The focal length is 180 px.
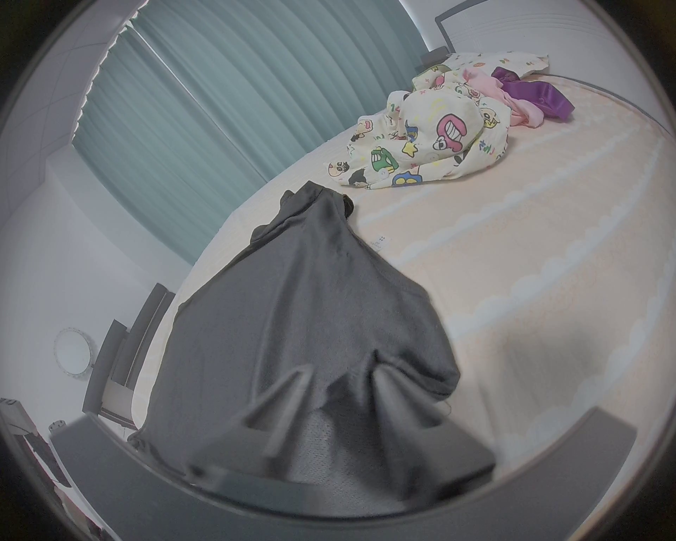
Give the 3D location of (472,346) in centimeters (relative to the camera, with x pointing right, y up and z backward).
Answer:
(8.0, -4.4, -8.8)

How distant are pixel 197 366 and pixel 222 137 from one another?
172.3cm

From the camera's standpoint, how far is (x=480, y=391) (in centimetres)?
7.1

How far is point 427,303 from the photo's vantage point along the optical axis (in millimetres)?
115

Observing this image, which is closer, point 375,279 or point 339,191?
point 375,279

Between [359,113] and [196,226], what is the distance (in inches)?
77.90

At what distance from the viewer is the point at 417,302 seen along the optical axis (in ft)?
0.39

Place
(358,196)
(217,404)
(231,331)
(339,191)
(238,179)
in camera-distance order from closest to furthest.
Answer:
(217,404)
(231,331)
(358,196)
(339,191)
(238,179)

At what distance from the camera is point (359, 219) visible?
229mm

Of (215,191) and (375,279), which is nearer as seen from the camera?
(375,279)

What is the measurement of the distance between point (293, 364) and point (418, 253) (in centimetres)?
14.1

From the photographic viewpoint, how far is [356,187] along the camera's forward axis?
0.29 m

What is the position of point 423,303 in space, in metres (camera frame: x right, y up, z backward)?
(0.058, -0.022, -0.115)

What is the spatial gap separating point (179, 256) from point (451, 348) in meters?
2.86

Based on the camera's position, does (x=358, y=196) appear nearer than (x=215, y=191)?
Yes

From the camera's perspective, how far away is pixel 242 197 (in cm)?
155.3

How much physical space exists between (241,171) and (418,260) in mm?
1768

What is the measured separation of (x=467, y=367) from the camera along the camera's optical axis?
8.3cm

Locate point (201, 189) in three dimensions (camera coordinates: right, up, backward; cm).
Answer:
(-133.5, 79.1, -143.6)

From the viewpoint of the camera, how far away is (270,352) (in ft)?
0.52

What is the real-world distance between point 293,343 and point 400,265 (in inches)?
4.60

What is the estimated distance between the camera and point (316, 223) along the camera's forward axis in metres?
0.26

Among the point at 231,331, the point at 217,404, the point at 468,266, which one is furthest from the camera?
the point at 231,331
